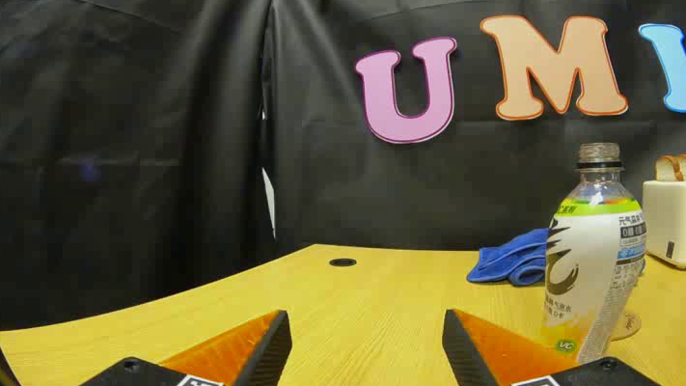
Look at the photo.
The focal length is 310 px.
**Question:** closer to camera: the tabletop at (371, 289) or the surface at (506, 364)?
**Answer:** Of the tabletop at (371, 289) and the surface at (506, 364), the lower depth value goes to the surface at (506, 364).

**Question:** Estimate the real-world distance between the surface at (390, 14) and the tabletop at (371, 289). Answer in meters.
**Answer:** Going straight from the surface at (390, 14) to the tabletop at (371, 289) covers 0.843 meters.

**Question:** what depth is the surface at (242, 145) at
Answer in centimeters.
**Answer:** The depth of the surface at (242, 145) is 78.0 centimeters.

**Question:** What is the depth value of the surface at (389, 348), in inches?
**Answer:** Measured from the camera, the surface at (389, 348) is 11.5 inches away.

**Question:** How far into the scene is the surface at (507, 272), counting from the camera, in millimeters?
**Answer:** From the viewpoint of this photo, the surface at (507, 272) is 437 millimeters away.

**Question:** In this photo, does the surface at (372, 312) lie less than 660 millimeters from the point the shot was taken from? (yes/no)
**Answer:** yes

